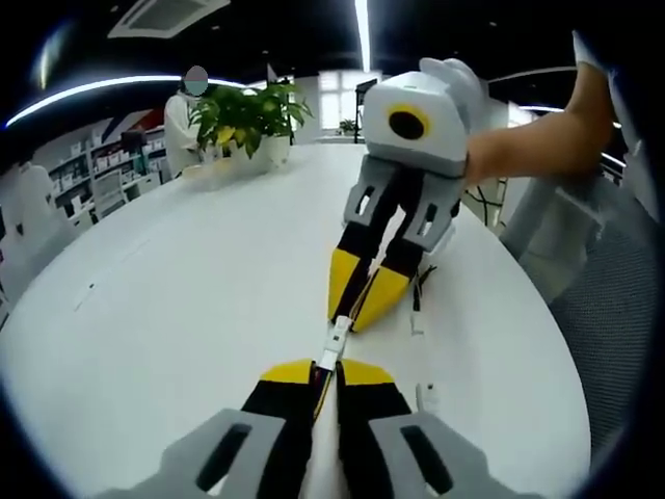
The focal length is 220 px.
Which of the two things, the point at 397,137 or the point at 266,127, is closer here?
the point at 397,137

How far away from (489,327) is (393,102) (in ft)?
0.600

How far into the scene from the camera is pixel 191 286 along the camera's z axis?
0.194 meters

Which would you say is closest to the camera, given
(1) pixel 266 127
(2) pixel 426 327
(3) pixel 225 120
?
(2) pixel 426 327

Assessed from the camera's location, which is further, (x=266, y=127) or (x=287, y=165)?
(x=287, y=165)

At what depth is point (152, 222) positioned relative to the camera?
37.0cm

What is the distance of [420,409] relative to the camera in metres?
0.097

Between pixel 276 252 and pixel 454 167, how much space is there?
19.7cm

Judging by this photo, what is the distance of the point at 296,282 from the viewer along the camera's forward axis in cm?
19.9

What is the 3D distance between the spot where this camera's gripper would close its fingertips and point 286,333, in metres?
0.039

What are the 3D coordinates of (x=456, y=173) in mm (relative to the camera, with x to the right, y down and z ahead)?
(92, -62, 130)

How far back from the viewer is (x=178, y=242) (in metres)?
0.277

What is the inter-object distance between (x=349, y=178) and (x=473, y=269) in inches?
15.99

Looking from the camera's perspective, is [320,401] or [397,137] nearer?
[320,401]

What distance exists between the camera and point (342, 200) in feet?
1.269

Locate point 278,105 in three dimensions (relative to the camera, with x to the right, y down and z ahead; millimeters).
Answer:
(-145, -443, 509)

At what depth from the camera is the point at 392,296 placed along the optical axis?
0.134 meters

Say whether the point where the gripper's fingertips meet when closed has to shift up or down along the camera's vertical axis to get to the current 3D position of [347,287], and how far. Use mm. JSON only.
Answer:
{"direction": "up", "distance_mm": 31}

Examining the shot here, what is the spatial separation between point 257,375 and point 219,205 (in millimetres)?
387

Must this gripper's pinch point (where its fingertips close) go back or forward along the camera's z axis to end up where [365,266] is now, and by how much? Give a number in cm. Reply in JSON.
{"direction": "forward", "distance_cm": 3.1}

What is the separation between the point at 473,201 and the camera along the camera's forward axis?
2845mm

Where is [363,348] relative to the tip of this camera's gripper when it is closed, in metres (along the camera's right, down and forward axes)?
(0.025, 0.010, 0.014)

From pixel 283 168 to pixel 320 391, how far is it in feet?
2.315

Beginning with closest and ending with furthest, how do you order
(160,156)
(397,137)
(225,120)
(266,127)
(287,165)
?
(397,137) < (225,120) < (266,127) < (287,165) < (160,156)

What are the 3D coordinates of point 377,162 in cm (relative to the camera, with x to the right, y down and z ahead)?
(3.9, -7.7, 16.2)

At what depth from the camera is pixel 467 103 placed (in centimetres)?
9.9
